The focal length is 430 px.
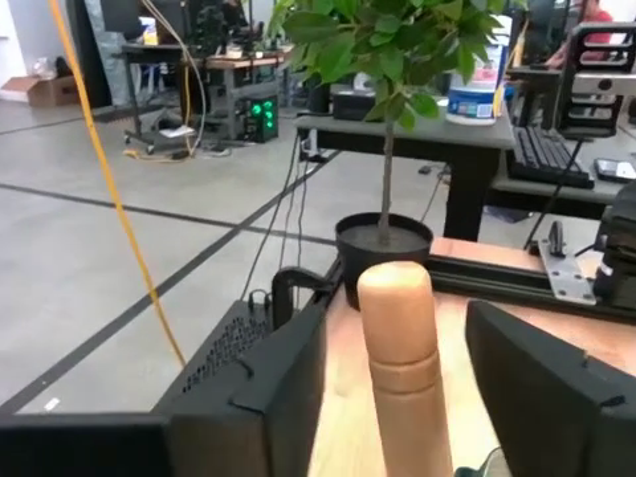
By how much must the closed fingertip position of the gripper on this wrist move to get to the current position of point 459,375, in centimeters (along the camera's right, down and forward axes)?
(12.6, 12.1, 32.1)

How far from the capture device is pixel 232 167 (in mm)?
3922

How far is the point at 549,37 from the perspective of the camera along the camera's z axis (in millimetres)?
3138

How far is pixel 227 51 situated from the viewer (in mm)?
4293

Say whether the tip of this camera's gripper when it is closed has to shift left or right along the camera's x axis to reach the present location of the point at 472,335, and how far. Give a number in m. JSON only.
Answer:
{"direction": "right", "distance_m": 0.018}

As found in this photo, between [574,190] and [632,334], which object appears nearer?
[632,334]

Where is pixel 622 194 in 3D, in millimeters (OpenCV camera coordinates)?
(371, -55, 492)

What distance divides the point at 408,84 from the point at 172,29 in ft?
12.957

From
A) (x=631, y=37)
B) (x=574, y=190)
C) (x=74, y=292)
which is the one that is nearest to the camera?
(x=631, y=37)

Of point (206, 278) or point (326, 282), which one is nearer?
point (326, 282)

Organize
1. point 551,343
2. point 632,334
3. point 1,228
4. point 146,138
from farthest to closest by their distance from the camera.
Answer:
point 146,138, point 1,228, point 632,334, point 551,343

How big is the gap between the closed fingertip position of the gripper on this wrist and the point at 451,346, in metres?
0.398

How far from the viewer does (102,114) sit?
5.277 m

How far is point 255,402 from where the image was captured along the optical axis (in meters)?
0.061

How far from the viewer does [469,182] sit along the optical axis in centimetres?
85.3

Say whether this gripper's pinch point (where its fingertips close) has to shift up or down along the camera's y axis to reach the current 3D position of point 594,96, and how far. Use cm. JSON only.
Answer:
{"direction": "up", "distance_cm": 9.6}

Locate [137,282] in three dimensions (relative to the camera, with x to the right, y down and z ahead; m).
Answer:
(-0.901, 0.223, 2.223)

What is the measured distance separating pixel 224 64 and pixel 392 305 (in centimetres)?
444.9

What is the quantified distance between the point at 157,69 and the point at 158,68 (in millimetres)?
23

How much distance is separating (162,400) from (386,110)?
0.630 metres

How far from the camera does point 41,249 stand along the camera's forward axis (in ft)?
8.223

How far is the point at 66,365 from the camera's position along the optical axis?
1.693 metres

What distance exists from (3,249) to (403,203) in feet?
7.852

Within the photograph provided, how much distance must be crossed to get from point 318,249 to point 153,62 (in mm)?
2671

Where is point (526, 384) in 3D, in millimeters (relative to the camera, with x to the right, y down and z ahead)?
(38, 26, 74)

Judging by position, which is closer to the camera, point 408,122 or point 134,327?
point 408,122

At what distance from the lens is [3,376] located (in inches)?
64.53
